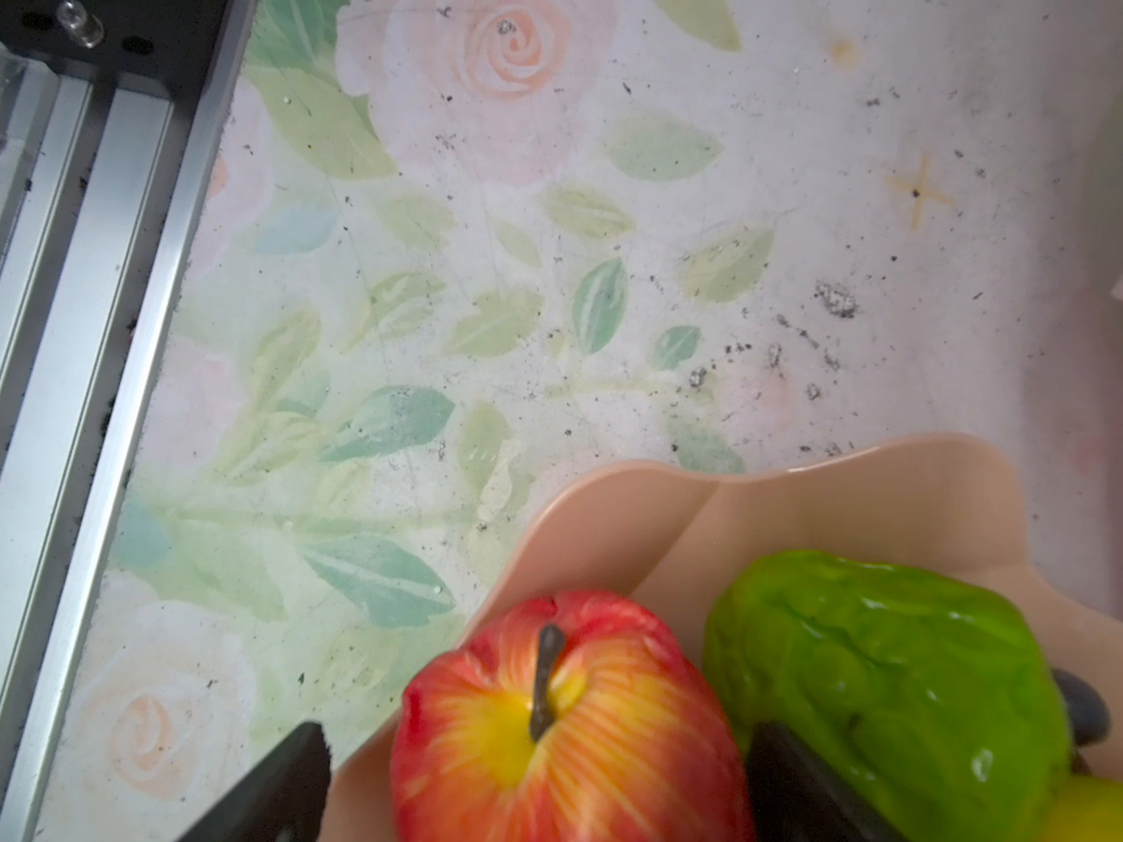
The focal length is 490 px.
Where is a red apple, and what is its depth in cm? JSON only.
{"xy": [570, 774], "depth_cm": 7.3}
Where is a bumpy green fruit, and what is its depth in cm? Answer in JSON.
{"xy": [894, 660], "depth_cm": 9.8}
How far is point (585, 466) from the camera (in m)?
0.182
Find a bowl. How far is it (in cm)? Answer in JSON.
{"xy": [653, 531], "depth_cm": 12.9}
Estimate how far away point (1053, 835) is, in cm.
11.0
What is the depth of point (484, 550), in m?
0.176
